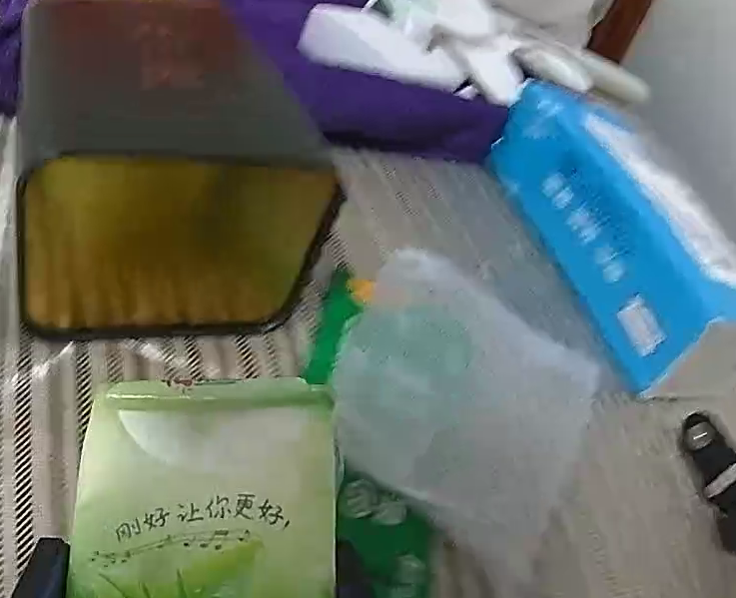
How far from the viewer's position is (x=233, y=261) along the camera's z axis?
15.9cm

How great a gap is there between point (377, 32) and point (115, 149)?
24.6 cm

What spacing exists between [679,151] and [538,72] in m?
0.467

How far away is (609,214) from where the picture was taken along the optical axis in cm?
26.0

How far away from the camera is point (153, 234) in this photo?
0.141m

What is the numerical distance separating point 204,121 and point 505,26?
0.471m

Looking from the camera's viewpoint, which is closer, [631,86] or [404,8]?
[404,8]

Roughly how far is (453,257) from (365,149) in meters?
0.074

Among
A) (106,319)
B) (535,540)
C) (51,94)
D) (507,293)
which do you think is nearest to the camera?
(51,94)

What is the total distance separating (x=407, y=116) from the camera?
0.946 feet

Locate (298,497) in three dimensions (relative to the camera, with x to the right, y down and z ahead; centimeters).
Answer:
(-1.2, 3.6, 10.7)

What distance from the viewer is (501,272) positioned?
26.9cm

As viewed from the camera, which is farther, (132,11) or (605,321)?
(605,321)

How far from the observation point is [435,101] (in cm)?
29.1

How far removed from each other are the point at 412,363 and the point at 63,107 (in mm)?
128

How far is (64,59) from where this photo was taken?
0.145 m

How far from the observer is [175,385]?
120mm

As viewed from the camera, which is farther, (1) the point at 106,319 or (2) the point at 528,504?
(2) the point at 528,504

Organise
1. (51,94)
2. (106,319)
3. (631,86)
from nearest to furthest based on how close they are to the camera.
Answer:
1. (51,94)
2. (106,319)
3. (631,86)

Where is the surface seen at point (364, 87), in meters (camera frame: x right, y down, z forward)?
(0.002, -0.096, 0.270)

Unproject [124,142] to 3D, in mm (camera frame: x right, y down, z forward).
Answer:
(-51, -36, 124)

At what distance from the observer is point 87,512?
97 millimetres

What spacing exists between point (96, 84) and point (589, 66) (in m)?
0.579
